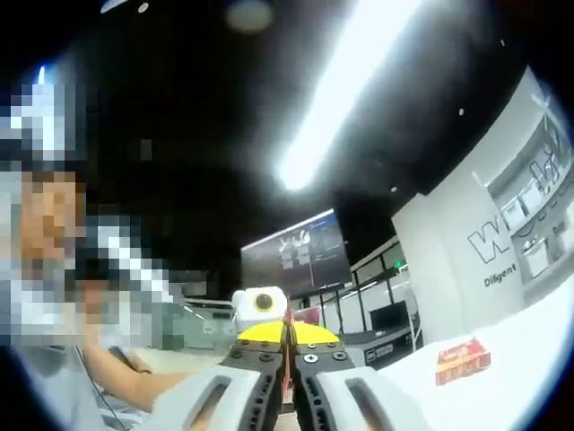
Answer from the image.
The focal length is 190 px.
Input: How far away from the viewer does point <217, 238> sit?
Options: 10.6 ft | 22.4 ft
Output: 10.6 ft
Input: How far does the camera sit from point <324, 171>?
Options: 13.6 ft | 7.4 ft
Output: 7.4 ft
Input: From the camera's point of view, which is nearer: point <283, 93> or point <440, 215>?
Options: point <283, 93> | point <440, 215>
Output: point <283, 93>
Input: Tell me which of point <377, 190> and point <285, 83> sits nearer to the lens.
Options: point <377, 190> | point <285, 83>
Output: point <285, 83>
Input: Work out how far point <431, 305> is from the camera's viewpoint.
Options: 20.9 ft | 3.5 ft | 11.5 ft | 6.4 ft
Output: 6.4 ft
